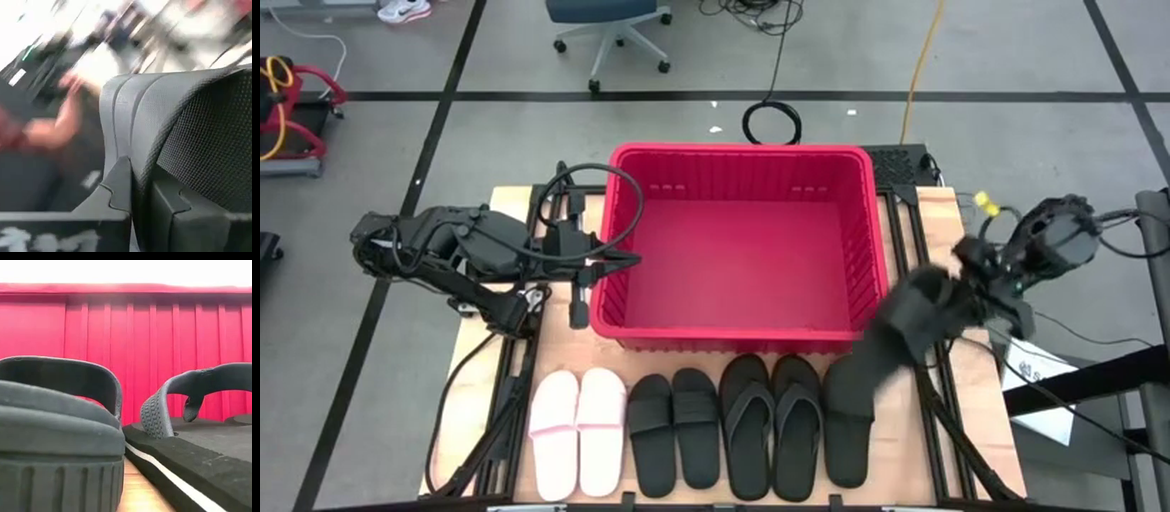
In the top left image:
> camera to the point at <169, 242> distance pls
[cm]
6.2
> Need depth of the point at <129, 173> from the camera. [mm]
85
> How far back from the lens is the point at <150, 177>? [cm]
8.1
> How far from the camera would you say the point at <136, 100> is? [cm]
11.7
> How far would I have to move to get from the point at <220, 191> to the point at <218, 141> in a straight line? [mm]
26
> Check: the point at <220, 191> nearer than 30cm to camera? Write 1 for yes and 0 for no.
1
